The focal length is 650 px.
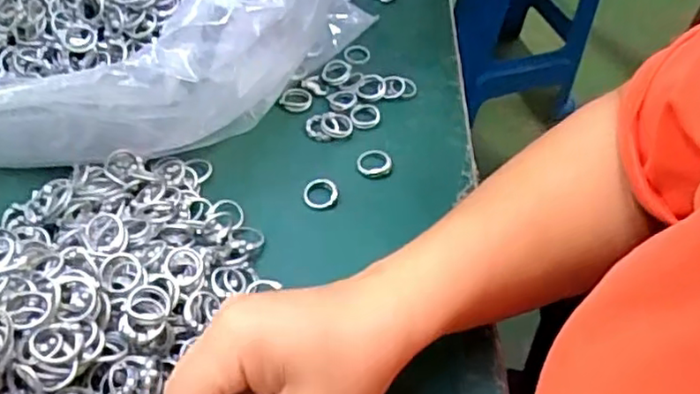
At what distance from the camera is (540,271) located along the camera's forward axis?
0.31 m

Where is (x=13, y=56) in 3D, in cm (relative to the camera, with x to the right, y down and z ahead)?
(-22.3, -9.3, 41.8)

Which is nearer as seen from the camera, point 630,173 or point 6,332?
point 6,332

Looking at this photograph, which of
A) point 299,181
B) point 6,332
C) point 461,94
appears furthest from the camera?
point 461,94

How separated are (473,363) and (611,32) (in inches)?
60.16

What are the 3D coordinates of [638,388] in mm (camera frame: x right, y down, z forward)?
(93, 62, 214)

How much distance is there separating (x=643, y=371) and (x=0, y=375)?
0.826 feet

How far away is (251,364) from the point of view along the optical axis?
0.830ft

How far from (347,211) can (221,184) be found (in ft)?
0.27

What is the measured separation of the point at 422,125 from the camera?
1.504ft

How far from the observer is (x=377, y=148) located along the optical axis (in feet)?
1.44

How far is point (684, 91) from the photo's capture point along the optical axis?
261 mm

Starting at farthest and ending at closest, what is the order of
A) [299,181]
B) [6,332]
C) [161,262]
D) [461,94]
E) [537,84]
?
1. [537,84]
2. [461,94]
3. [299,181]
4. [161,262]
5. [6,332]

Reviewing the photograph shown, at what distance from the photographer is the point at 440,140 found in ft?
1.48

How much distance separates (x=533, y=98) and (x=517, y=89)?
108 millimetres

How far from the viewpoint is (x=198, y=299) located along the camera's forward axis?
0.34m

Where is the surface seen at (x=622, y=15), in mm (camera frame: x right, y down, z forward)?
(676, -451, 1636)

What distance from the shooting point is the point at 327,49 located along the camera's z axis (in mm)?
490

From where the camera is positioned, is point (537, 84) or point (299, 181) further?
point (537, 84)

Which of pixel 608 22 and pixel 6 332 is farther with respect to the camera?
pixel 608 22

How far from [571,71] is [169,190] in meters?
1.15

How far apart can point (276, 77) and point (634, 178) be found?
21.0 centimetres

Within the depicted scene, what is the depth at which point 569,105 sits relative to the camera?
4.962 feet
